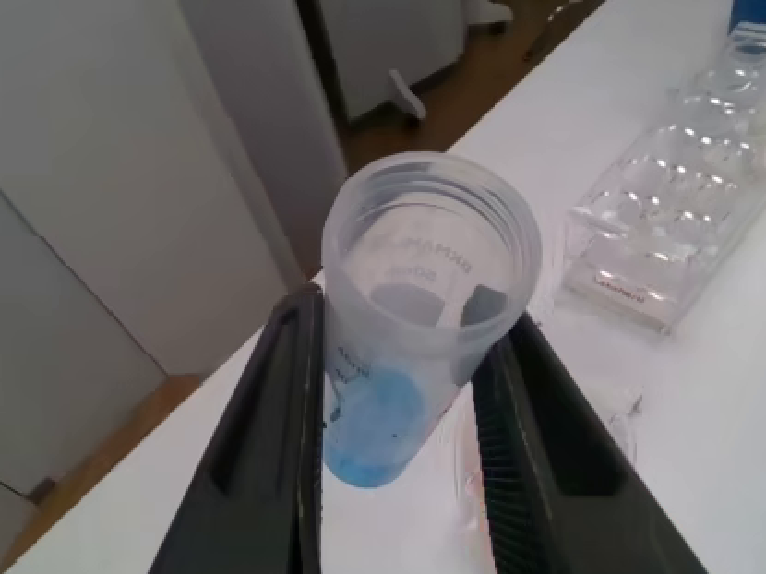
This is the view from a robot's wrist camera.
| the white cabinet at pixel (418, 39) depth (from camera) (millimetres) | 1660 |
